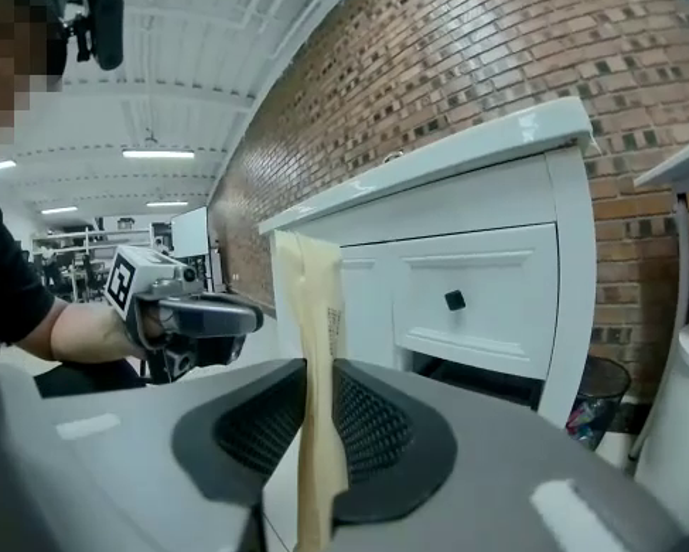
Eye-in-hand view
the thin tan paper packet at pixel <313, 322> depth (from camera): 112 millimetres
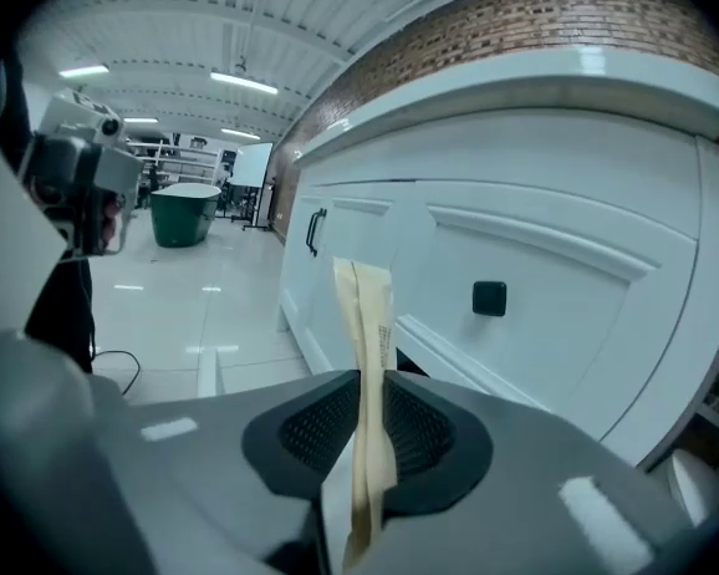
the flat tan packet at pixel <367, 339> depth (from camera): 111 millimetres
